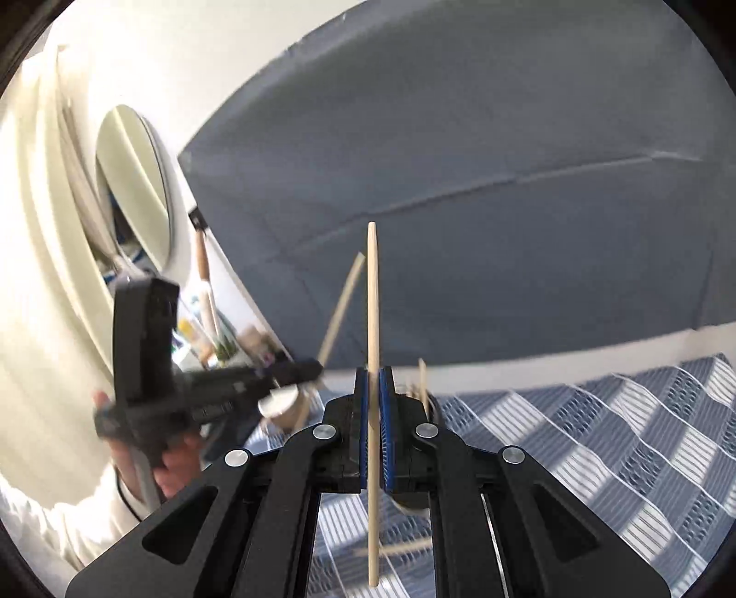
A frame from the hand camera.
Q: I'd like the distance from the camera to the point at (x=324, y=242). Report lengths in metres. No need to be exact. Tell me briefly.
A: Looks like 0.46 m.
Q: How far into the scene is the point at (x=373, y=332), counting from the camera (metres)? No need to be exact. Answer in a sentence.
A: The point at (x=373, y=332) sits about 0.14 m away.
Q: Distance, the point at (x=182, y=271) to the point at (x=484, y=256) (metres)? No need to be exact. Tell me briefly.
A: Around 0.78 m, point to point.
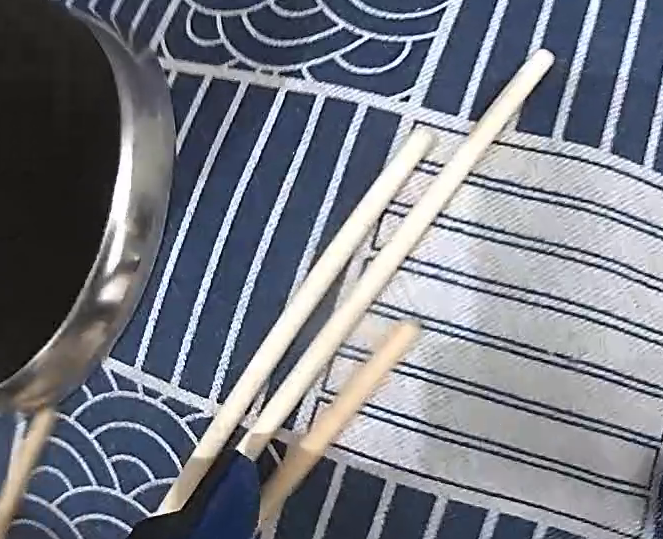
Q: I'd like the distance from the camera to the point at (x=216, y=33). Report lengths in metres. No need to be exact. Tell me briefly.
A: Looks like 0.15 m.
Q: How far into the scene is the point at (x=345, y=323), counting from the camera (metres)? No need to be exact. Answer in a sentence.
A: The point at (x=345, y=323) sits about 0.13 m away.
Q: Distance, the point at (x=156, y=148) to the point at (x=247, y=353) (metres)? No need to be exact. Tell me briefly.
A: Around 0.05 m, point to point.
